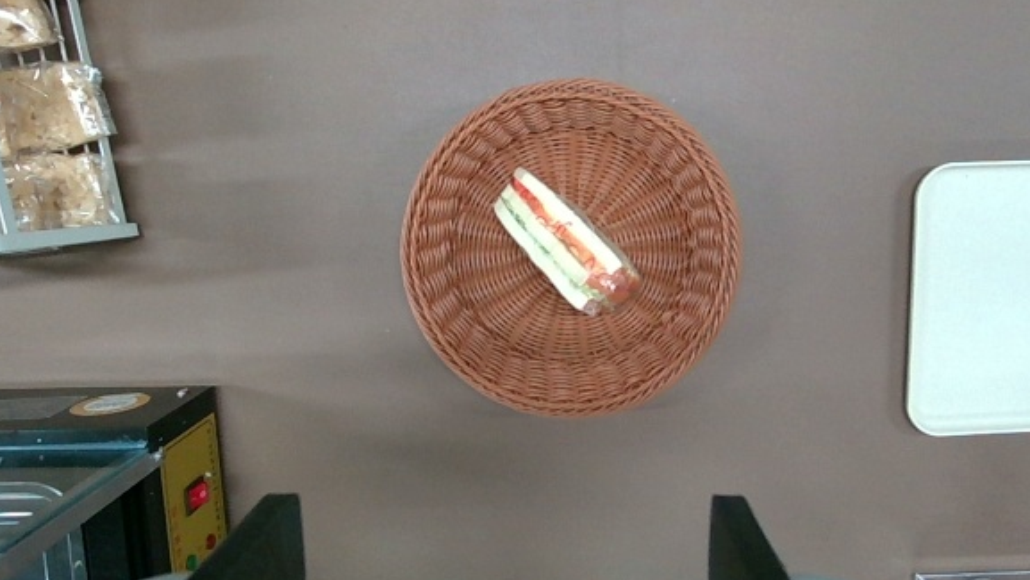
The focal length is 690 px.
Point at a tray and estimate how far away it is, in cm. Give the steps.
Position in the image: (1023, 293)
Edges: (1017, 161), (1017, 432)
Size in the image = 432 − 161 = 271 px
Physical size ≈ 25.5 cm
Distance = focal length × physical size ÷ size in the image = 690 × 25.5 ÷ 271 = 64.9 cm
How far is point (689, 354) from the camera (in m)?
0.58
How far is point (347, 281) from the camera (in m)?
0.63
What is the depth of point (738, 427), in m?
0.65
